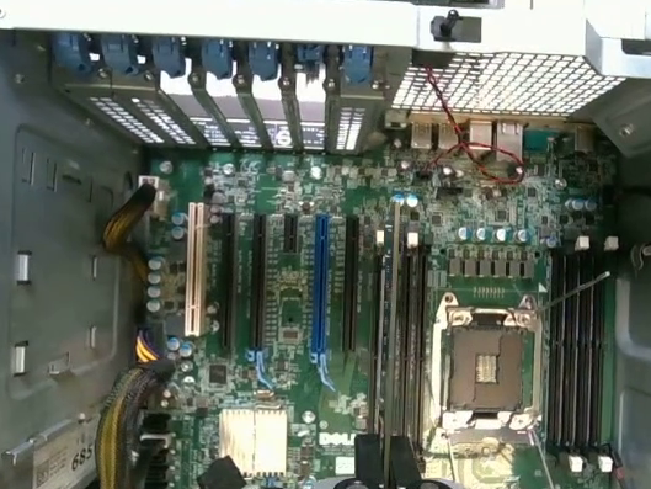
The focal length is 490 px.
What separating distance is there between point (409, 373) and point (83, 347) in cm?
19.8

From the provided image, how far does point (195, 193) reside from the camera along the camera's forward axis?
0.331 m

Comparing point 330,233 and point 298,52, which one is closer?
point 298,52

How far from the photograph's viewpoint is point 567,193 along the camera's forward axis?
335 millimetres

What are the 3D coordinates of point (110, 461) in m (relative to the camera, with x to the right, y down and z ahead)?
(-0.108, 0.109, 0.241)

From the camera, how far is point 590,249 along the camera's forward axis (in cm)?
32.1

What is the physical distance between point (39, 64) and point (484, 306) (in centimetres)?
28.5

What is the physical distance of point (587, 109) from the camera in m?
0.284

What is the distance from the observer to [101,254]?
27.8 centimetres

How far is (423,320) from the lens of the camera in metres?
0.323

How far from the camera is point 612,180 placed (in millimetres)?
336

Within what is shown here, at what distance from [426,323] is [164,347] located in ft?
0.578

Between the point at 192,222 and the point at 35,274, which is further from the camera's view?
the point at 192,222

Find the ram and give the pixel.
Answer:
[390,336]

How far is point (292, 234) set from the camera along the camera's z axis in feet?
1.055

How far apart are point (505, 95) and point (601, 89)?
0.160 ft

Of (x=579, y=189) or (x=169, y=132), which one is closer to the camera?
(x=169, y=132)

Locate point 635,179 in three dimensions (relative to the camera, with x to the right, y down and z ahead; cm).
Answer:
(20.7, -4.4, 31.5)

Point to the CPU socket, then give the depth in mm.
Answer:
[489,365], 327 mm
